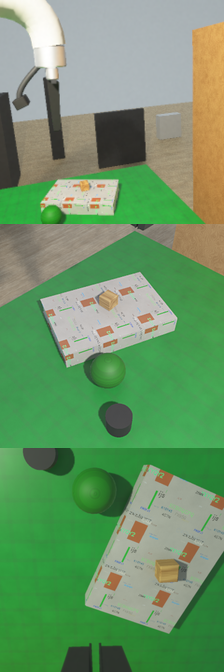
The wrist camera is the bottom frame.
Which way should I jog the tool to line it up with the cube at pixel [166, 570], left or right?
right
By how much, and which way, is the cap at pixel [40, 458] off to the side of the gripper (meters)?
0.062 m left
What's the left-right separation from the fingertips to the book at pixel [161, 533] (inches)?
3.7 in right
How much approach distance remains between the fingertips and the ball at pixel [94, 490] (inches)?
approx. 8.2 in
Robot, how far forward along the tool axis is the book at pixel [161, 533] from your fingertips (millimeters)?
approx. 232 mm
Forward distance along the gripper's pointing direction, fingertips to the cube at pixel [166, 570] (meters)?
approx. 0.206 m
